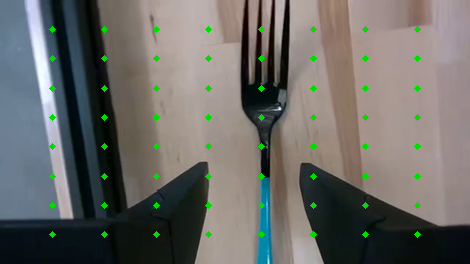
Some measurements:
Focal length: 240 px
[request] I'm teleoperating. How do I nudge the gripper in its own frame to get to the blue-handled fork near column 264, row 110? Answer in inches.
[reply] 0.2 in to the right, 0.9 in up, 1.2 in forward
